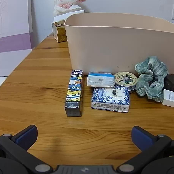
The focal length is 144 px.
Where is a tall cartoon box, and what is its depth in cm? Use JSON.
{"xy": [75, 93], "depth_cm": 24.4}
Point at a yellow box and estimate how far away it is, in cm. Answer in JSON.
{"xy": [60, 32], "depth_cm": 50.2}
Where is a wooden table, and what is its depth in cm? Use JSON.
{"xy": [38, 90], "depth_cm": 30.1}
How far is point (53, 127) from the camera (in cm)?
22.2
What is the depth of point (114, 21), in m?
0.408
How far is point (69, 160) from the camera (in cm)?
17.7
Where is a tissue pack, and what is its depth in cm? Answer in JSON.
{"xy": [100, 79], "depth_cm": 24.6}
